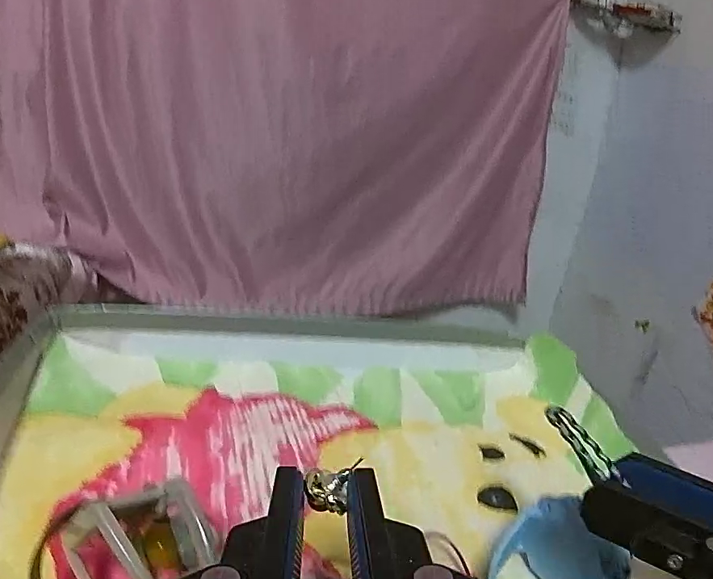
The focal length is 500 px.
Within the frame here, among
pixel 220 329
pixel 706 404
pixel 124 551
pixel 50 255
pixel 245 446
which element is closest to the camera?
pixel 124 551

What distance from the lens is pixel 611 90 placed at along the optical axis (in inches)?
51.13

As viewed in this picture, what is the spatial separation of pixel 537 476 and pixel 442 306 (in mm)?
1197

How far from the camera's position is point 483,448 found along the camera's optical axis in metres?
0.273

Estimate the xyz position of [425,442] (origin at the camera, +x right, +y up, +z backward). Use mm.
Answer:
(40, -85, -268)

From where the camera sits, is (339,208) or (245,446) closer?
(245,446)

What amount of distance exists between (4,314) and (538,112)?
4.331 ft

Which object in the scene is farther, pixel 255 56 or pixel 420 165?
pixel 420 165

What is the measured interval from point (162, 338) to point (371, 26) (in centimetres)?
102.1

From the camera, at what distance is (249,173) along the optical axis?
3.792 feet

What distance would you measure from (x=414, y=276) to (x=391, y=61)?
0.565 m

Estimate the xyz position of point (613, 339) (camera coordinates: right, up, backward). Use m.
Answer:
(0.733, -0.121, -1.279)

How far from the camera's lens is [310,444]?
0.246m

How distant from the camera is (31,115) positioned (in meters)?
0.976

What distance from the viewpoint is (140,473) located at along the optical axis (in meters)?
0.200

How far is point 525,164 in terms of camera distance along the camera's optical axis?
51.49 inches

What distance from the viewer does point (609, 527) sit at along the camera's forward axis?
0.421ft

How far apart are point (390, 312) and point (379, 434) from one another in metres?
1.102

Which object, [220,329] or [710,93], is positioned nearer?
[220,329]

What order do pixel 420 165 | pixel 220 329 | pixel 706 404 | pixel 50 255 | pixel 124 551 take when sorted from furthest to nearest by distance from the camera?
pixel 420 165 > pixel 706 404 > pixel 50 255 > pixel 220 329 > pixel 124 551

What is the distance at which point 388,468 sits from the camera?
0.240 meters

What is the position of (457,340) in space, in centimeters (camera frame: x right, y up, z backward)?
(7.5, -3.7, -36.3)

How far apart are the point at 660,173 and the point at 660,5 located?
495 mm
